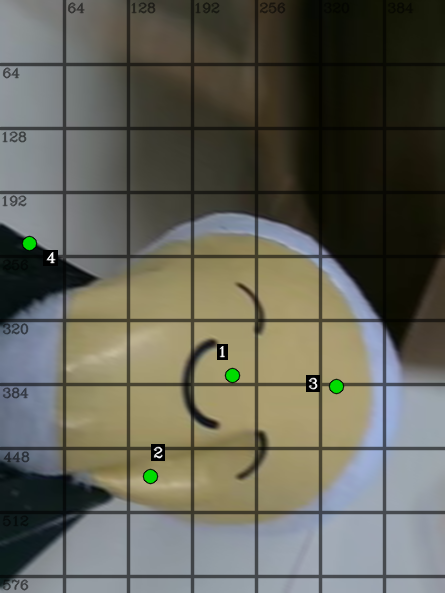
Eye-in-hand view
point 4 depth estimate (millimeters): 67
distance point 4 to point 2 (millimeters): 29
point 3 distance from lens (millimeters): 81
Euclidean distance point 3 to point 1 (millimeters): 17
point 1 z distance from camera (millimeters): 71
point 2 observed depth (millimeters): 70
